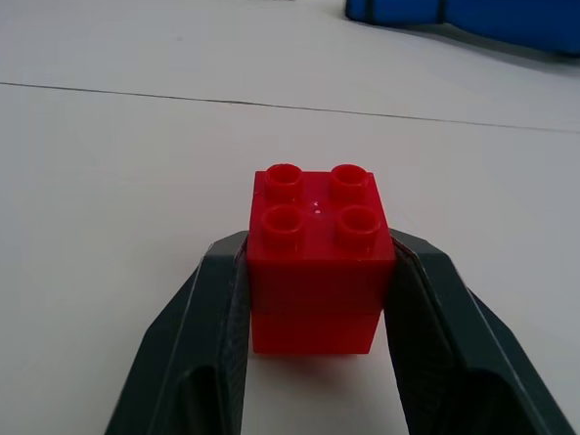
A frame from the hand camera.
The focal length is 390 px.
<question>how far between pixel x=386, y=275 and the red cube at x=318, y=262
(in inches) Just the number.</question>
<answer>0.6</answer>
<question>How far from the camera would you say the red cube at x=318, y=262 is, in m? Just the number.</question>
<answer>0.076</answer>
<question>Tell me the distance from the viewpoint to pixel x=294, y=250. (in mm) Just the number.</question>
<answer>78</answer>
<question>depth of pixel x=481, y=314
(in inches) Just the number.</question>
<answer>2.4</answer>
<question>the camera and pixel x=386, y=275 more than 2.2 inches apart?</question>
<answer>yep</answer>
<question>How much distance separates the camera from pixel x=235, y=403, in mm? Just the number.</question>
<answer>65</answer>
